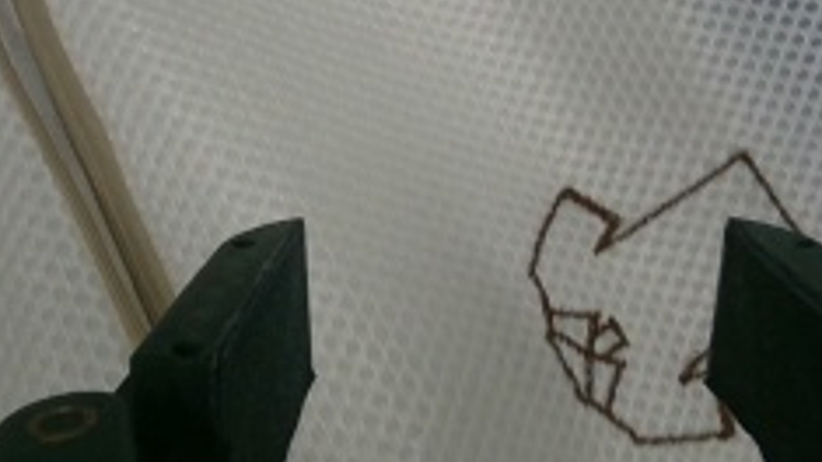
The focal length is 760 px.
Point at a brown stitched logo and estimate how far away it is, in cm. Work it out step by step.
Location: (624, 285)
Edge pixels: (655, 208), (702, 438)
Size in pixels = √((702 − 655)² + (438 − 208)²) = 235 px
Actual size ≈ 5.0 cm
Depth = focal length × actual size / size in pixels = 760 × 5.0 / 235 = 16.2 cm
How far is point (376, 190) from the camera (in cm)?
16.1
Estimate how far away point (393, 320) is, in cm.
15.3
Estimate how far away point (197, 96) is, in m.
0.16
